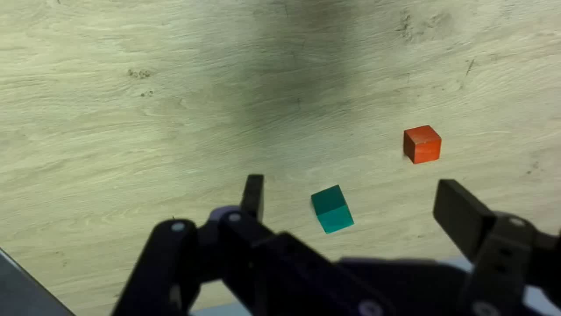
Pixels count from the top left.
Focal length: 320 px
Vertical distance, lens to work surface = 0.384 m
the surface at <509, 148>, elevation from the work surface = 0.000 m
